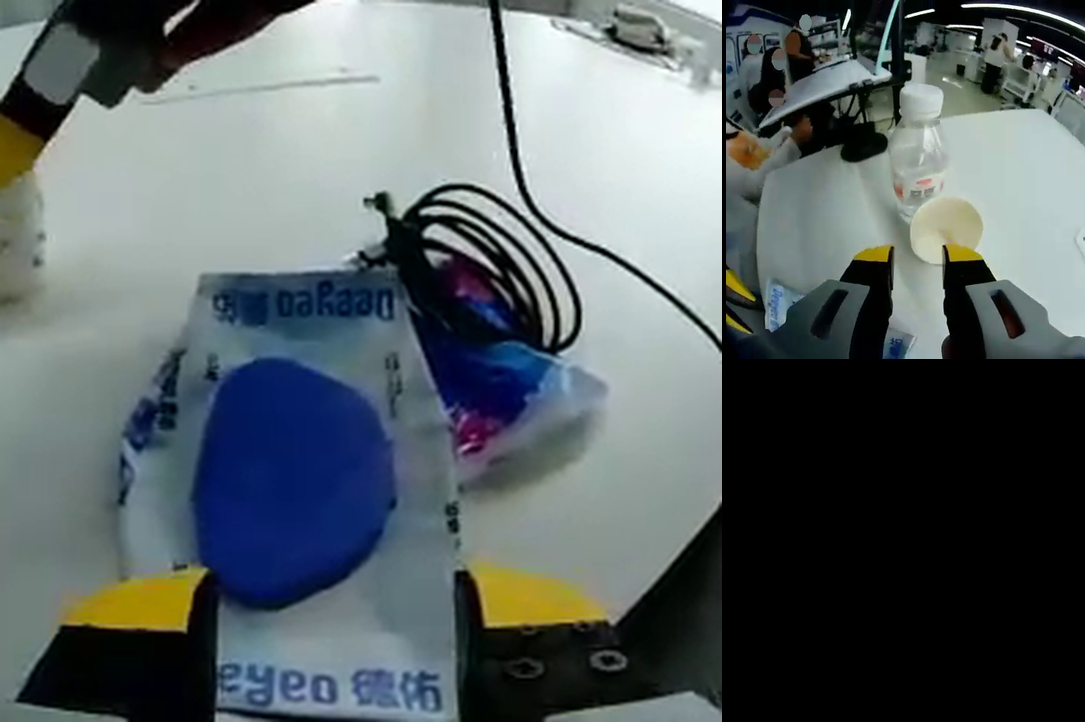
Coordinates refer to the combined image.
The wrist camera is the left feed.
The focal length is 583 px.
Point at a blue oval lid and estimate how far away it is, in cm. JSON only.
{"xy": [296, 480], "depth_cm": 21.0}
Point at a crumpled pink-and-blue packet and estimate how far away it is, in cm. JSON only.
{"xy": [519, 395], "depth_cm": 23.5}
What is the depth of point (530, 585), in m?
0.100
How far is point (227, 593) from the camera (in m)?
0.175
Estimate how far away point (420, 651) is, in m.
0.164
